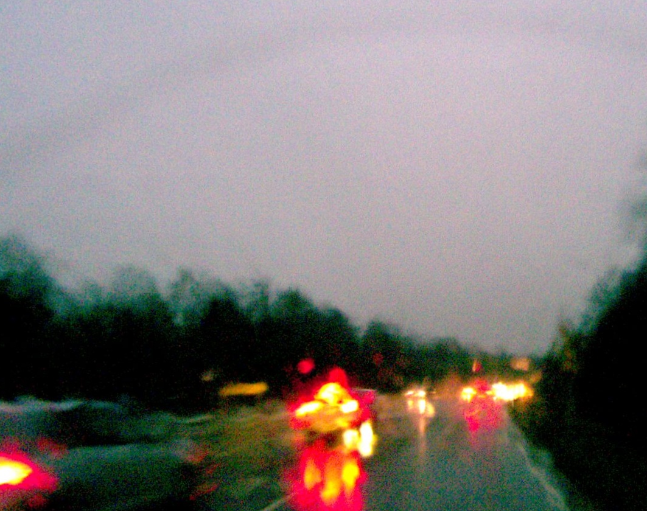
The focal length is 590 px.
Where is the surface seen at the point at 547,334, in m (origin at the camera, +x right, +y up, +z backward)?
(7.35, -2.39, -18.45)

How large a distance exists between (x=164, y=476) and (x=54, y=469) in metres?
1.84

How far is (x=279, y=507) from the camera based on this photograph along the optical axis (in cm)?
728

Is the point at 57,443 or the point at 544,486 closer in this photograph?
the point at 57,443

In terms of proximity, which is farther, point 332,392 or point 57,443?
point 332,392

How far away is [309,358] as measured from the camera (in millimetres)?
60605

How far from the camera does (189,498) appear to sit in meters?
7.55

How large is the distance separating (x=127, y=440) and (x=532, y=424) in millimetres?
19080

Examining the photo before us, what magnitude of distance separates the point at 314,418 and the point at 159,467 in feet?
36.2

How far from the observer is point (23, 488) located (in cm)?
501

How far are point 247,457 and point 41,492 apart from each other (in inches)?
1156

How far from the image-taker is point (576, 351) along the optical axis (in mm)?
16855

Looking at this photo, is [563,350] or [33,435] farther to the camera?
[563,350]

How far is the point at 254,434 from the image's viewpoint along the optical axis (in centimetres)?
3327

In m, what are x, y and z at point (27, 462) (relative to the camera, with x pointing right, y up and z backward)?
(-2.35, -1.67, -5.18)

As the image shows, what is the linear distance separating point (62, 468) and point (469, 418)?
36876 millimetres

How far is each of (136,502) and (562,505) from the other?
489 centimetres

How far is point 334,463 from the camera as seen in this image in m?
17.2

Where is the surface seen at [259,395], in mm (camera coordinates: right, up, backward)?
(-3488, -7630, -33626)

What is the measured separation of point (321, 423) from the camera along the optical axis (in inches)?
690

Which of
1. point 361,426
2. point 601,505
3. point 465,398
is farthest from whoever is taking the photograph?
point 465,398

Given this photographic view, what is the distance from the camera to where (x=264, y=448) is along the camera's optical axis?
33.0m

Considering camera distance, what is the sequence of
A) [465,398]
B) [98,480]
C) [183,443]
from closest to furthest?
[98,480]
[183,443]
[465,398]
